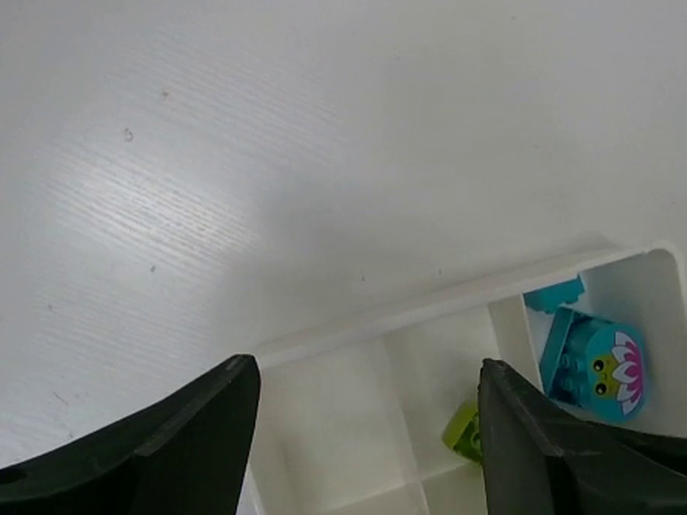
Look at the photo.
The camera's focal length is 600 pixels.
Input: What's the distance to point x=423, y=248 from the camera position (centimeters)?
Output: 40.0 cm.
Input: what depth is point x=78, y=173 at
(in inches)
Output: 14.7 in.
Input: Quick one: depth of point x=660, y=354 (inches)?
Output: 13.9 in.
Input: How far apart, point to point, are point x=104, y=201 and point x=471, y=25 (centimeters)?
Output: 26.0 cm.
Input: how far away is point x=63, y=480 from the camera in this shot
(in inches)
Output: 2.9 in.
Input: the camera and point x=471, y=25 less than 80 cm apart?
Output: Yes.
